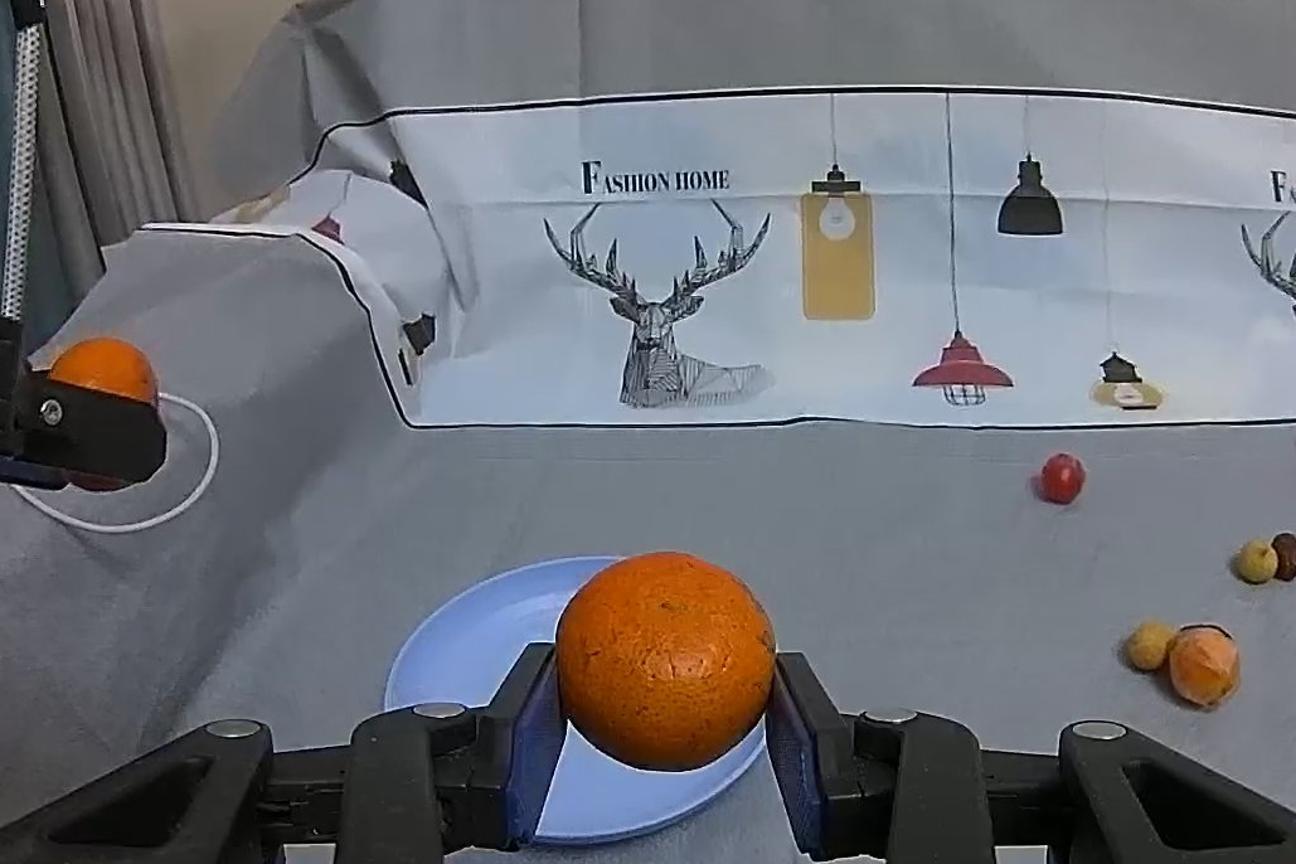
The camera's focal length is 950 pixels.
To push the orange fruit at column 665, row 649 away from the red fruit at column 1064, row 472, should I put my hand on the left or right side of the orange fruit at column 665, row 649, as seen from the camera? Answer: Right.
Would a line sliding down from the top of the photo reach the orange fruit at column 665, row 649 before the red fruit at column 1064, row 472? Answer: No.
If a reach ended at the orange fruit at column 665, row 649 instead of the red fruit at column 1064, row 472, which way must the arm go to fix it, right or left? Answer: Right.
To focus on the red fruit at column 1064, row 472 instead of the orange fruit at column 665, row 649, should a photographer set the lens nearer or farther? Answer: Farther.
